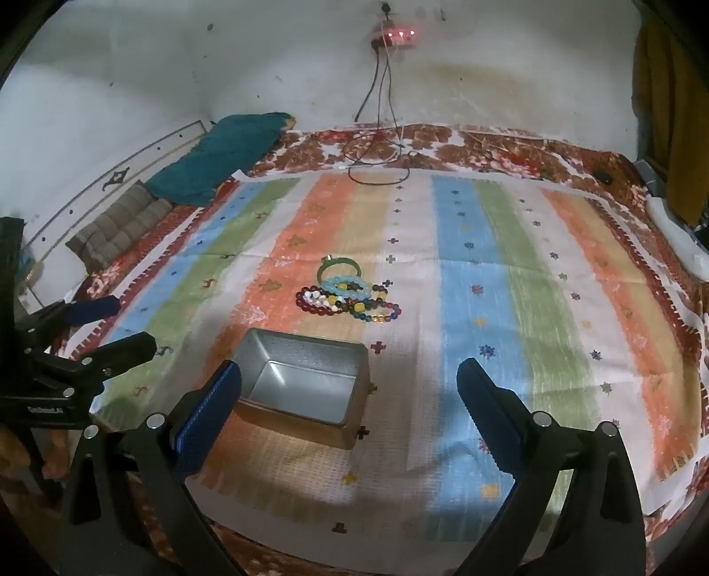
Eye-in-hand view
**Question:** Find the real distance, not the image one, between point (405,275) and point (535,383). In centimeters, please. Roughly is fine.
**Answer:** ~25 cm

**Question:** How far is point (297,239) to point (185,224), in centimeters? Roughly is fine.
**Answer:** ~42 cm

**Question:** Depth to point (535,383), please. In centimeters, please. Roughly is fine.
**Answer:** ~26 cm

